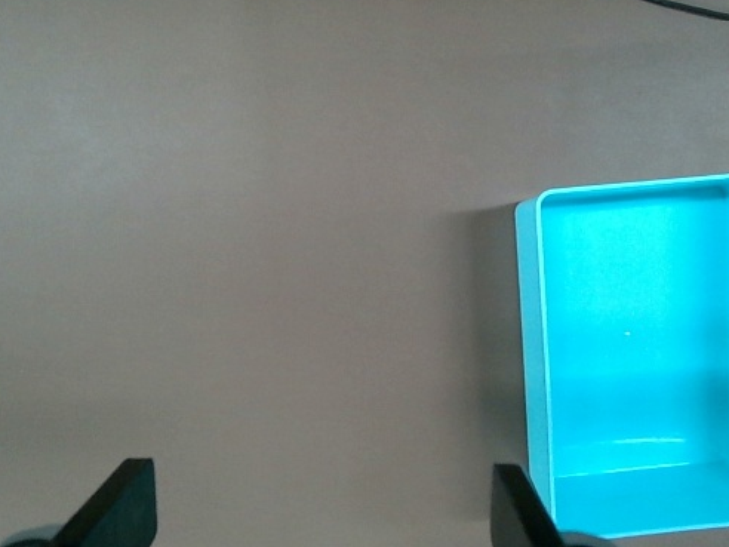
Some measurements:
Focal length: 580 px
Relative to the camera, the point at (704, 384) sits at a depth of 610mm.
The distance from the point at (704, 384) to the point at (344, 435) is 389mm.
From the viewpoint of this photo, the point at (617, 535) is 519mm away.
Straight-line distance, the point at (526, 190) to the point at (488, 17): 176mm.
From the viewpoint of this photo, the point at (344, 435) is 607mm away.
